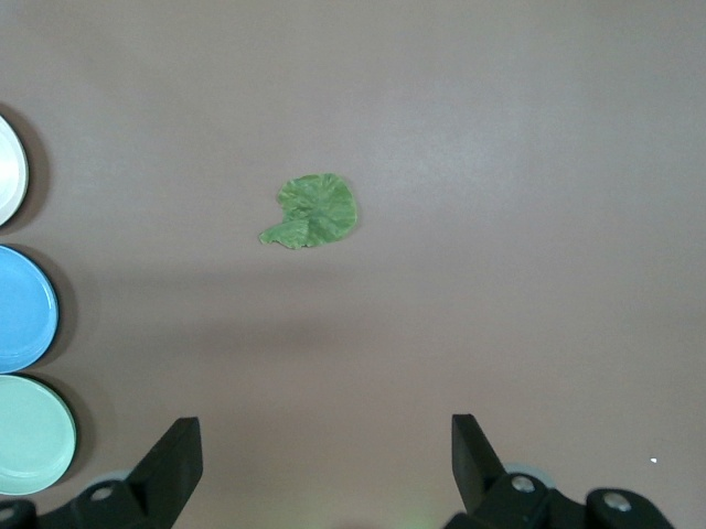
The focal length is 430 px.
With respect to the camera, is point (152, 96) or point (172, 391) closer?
point (152, 96)

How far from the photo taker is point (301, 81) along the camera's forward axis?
0.596 metres

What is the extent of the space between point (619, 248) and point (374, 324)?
1.231 ft

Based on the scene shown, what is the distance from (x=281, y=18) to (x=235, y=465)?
675mm

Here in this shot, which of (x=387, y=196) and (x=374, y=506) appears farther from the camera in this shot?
(x=374, y=506)

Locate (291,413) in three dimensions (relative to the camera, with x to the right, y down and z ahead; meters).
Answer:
(-0.099, 0.230, 0.664)

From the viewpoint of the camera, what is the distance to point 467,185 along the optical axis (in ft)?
2.005

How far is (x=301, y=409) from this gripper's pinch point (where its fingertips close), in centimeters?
53.0

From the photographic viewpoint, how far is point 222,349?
0.653m

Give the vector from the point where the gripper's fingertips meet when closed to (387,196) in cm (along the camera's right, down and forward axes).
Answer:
(5.7, -16.0, 45.2)

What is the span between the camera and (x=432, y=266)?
628 millimetres

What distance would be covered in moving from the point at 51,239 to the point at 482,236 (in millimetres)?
642

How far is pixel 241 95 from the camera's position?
0.600 meters

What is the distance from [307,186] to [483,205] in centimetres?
25.6

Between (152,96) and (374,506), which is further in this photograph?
(374,506)

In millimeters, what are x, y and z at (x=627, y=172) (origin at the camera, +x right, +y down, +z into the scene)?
(387, -134, 603)

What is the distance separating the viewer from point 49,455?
0.666m

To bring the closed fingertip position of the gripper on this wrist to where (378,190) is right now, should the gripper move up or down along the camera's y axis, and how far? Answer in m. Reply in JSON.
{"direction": "up", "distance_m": 0.169}

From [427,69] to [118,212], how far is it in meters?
0.491

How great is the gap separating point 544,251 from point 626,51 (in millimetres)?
294

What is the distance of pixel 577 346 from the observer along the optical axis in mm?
640

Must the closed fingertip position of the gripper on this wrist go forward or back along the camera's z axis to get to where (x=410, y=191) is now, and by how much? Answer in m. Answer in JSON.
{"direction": "forward", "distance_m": 0.450}

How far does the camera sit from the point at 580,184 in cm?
60.7

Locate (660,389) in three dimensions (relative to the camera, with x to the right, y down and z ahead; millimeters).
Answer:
(466, 189, 647)

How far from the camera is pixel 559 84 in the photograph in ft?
1.932
